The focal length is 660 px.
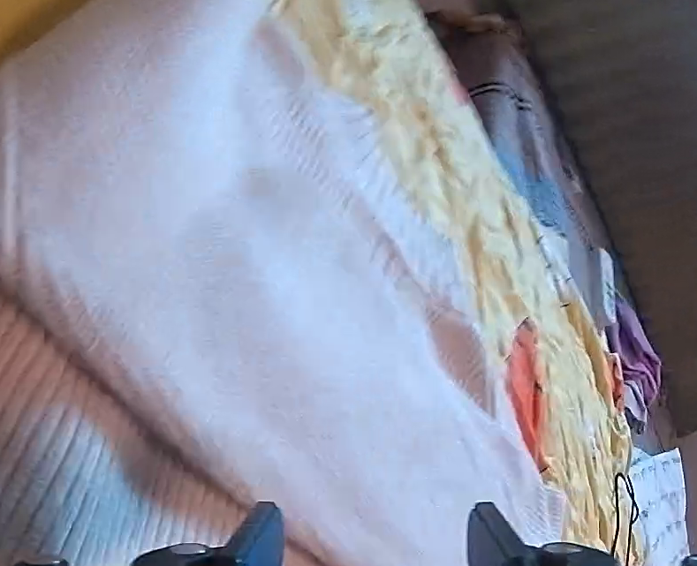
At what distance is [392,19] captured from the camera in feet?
1.761

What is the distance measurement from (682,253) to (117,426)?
181.1 centimetres

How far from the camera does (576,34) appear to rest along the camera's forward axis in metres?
1.325

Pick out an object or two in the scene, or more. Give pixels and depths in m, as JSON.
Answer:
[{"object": "pale pink ribbed knit sweater", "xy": [225, 267], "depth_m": 0.235}]

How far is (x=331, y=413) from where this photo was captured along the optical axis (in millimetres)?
258

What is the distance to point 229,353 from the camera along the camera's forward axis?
21.9 centimetres

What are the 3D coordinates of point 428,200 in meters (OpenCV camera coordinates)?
(0.056, -0.059, 0.467)

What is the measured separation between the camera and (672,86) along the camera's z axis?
135.6 centimetres

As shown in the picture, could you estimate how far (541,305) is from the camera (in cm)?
71.2

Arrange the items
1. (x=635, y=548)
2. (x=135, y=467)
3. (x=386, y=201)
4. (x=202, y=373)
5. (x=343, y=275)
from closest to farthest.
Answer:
(x=135, y=467), (x=202, y=373), (x=343, y=275), (x=386, y=201), (x=635, y=548)

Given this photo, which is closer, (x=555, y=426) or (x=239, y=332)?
(x=239, y=332)

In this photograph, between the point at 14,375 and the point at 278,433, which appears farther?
the point at 278,433

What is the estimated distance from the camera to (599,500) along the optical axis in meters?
0.706

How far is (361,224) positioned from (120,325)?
0.634ft

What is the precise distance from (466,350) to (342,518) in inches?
7.76

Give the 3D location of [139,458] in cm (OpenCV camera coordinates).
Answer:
(-5.8, 4.7, 17.2)

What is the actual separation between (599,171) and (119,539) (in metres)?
1.600

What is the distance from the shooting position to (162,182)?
21.0 centimetres
